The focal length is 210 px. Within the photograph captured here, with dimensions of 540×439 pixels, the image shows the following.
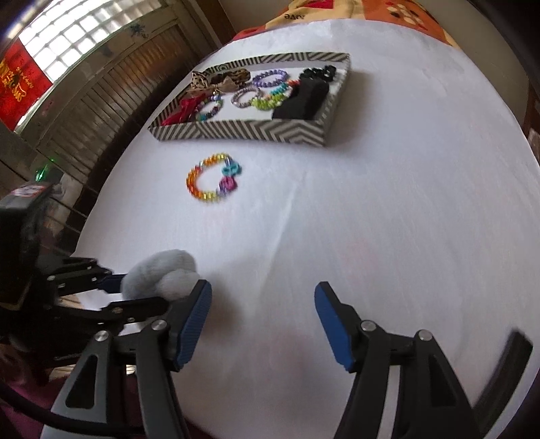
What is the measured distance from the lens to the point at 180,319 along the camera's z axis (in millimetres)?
79

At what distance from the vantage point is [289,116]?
8.19 inches

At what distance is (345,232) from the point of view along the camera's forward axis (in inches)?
6.62

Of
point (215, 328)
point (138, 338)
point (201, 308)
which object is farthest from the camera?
point (215, 328)

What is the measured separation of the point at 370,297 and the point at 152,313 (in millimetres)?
178

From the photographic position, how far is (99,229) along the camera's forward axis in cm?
31.2

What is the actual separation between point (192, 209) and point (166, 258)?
0.096 m

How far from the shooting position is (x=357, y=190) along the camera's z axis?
0.178 metres

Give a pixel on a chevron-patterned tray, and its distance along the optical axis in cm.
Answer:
(242, 132), 24.0 cm

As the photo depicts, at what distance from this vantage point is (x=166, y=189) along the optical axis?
0.270m

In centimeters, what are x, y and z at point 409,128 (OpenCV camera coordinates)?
(18.3, -12.5, 18.2)

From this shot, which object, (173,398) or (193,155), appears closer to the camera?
(173,398)

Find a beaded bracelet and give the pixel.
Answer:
(212, 179)

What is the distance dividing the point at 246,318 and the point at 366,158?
19.6cm

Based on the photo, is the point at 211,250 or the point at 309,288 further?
the point at 211,250

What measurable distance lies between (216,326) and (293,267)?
88mm

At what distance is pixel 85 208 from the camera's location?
41.9cm

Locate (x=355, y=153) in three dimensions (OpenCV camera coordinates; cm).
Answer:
(10.2, -8.3, 19.4)

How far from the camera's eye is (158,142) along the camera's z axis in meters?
0.346
